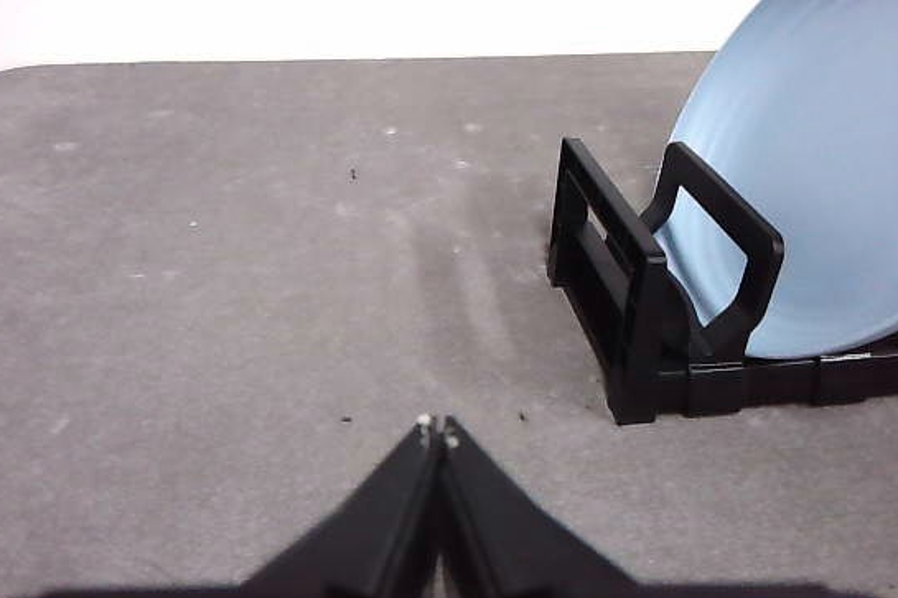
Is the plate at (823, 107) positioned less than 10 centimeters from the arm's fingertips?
Nope
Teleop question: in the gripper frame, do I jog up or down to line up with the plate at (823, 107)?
Up
